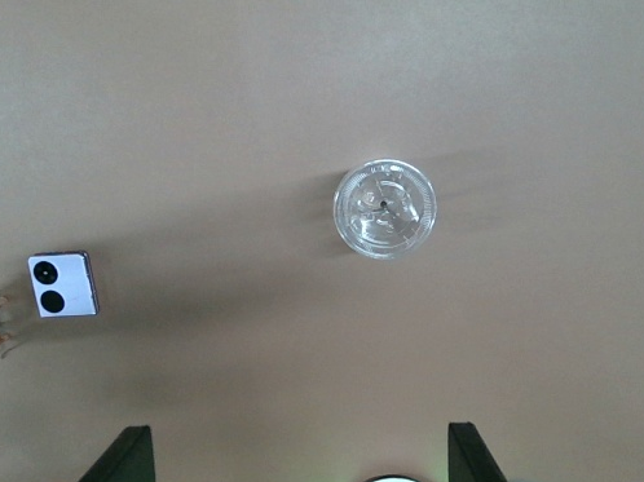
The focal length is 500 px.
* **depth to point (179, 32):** 57.9 centimetres
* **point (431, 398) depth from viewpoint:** 68.2 centimetres
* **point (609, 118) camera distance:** 57.8 centimetres
